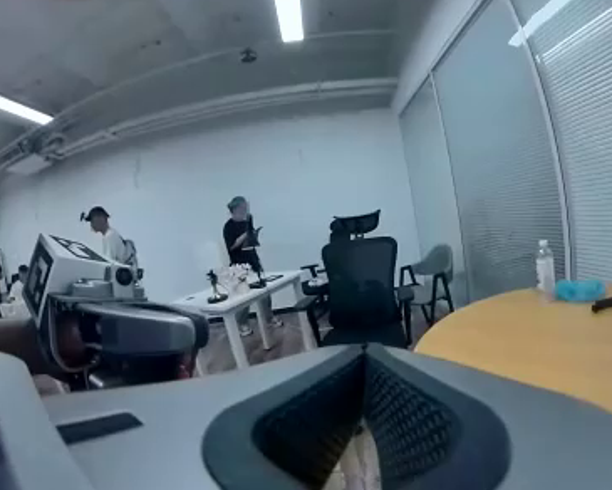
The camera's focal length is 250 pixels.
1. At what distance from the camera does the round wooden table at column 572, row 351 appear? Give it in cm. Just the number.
38
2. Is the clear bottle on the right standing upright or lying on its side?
Standing upright
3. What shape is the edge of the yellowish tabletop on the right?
Curved, rounded
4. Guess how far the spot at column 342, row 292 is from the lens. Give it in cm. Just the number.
170
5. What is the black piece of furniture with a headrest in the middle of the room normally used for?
It is normally used for sitting on, such as when working at a desk.
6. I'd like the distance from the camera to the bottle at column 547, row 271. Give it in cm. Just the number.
63
